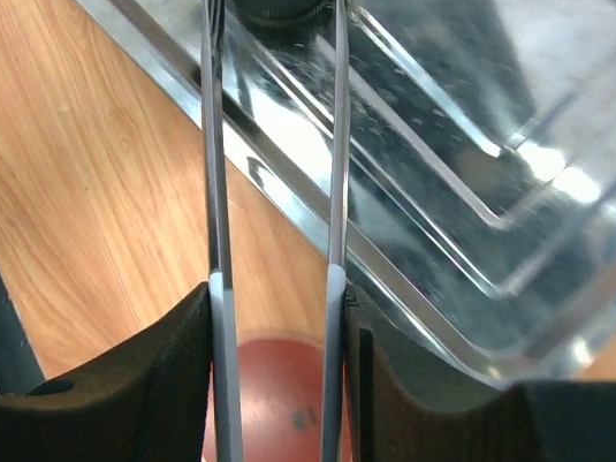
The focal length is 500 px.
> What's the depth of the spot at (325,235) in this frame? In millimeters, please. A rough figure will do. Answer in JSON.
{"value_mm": 223}
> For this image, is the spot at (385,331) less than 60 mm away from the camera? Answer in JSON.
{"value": false}
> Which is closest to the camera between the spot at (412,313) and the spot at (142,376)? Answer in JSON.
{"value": "spot at (142,376)"}
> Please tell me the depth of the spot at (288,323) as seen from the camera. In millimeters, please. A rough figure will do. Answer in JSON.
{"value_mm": 231}
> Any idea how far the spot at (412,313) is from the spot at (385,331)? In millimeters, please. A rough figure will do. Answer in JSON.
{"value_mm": 127}
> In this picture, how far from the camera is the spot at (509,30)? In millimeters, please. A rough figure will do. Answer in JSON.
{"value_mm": 222}
